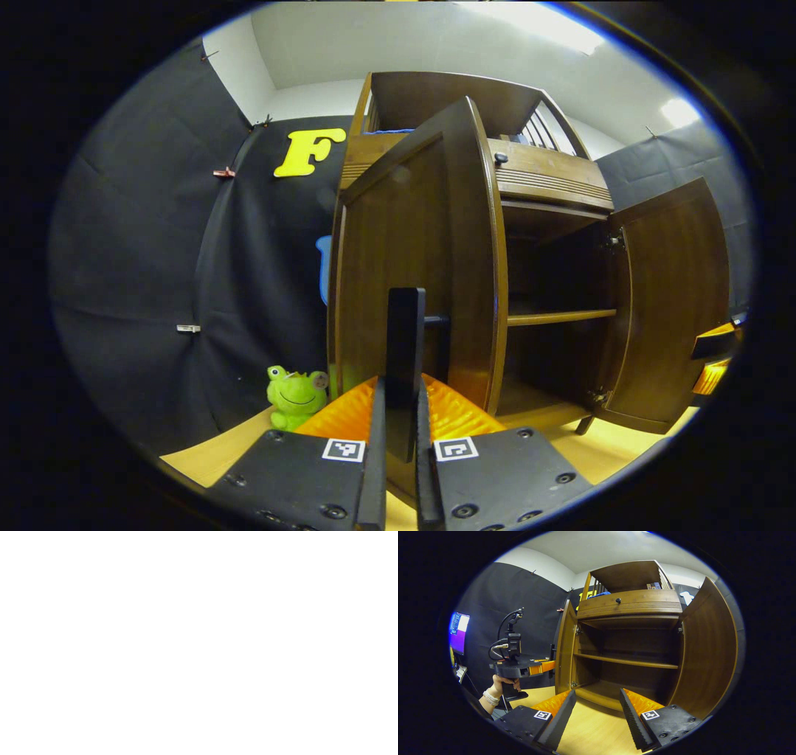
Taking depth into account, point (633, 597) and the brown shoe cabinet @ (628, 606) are 5.8cm apart.
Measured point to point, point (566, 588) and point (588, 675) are 178.1cm apart.
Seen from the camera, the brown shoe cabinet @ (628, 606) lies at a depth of 40.3cm.
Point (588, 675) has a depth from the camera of 67.8cm.
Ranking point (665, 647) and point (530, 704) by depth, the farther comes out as point (665, 647).
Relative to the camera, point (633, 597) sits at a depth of 39.2cm.
